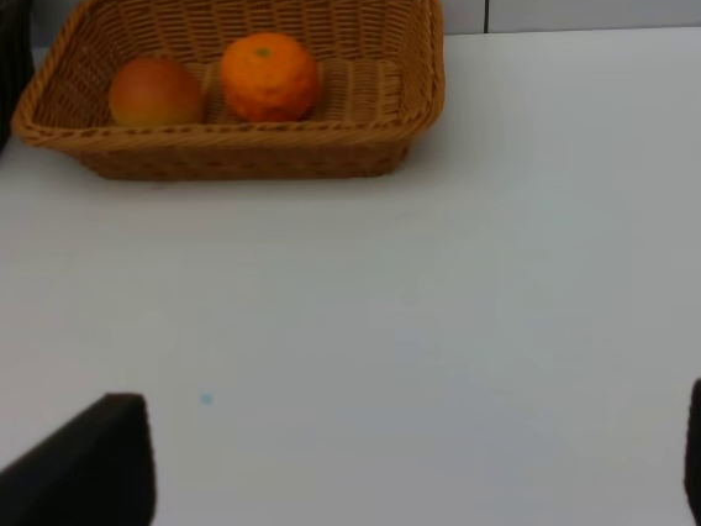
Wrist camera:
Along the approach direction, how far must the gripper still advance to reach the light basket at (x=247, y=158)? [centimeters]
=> About 41.7 centimeters, forward only.
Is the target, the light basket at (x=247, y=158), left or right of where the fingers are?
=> Left!
